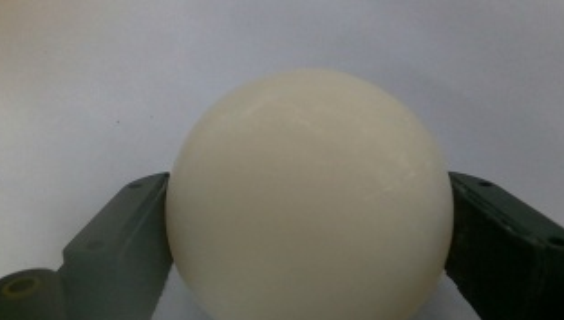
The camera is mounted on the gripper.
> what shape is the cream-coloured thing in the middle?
it's round, like a ball.
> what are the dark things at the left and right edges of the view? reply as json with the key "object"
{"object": "gripper fingers"}
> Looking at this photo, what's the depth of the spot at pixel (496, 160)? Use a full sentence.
The camera sees the spot at pixel (496, 160) at a depth of 11.9 cm.
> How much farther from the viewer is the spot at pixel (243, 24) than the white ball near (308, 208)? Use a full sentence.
The distance from the camera to the spot at pixel (243, 24) exceeds that to the white ball near (308, 208) by 5.2 cm.
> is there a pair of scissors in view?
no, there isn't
